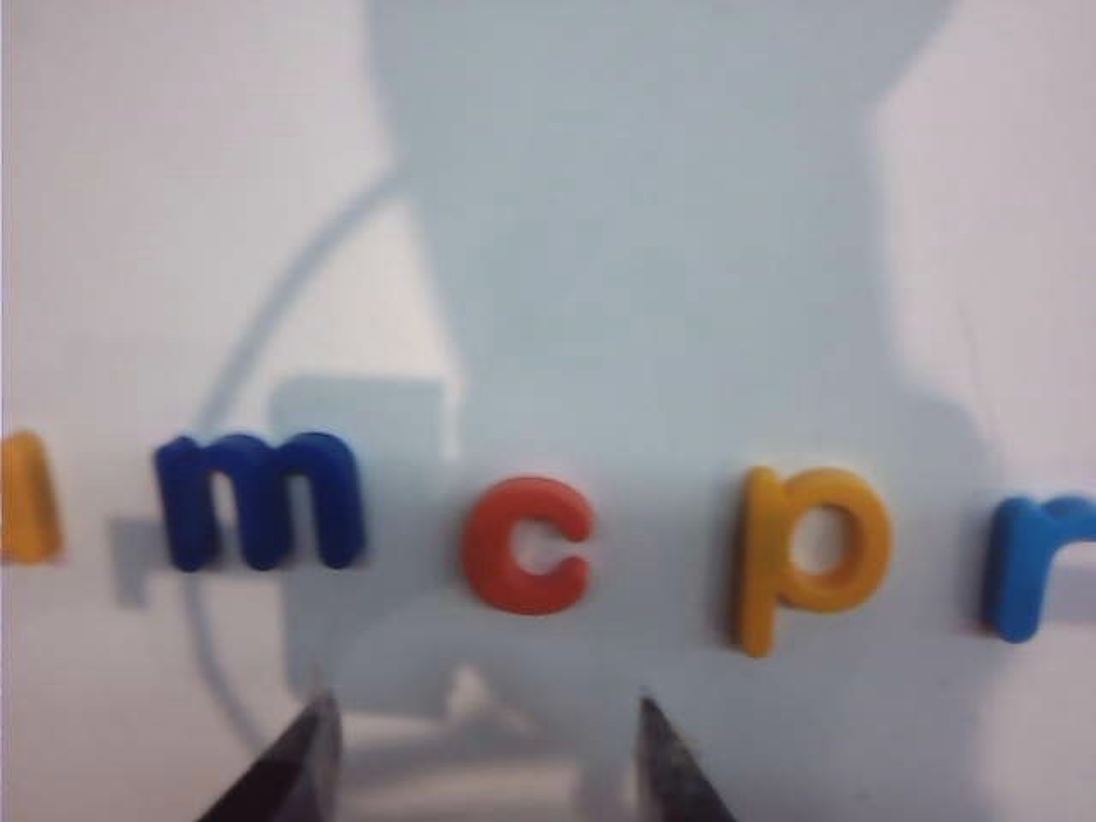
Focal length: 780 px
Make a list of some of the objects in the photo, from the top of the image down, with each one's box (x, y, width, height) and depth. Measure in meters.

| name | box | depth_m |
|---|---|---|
| orange plastic letter | [2, 432, 60, 131] | 0.141 |
| dark blue letter m | [154, 433, 211, 139] | 0.132 |
| orange plastic letter | [736, 468, 156, 190] | 0.128 |
| orange plastic letter | [462, 476, 132, 139] | 0.133 |

